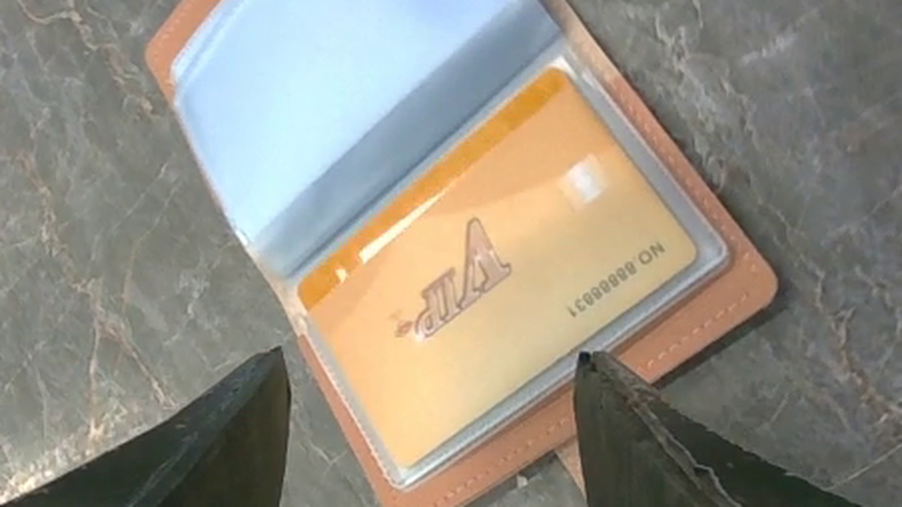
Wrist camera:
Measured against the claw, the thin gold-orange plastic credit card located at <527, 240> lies right.
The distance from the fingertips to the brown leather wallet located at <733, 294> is 7 cm.
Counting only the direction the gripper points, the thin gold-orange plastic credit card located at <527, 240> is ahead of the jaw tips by 5 cm.
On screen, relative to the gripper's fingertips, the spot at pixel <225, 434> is lower.
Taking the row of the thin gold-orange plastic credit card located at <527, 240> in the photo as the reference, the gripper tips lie below it.
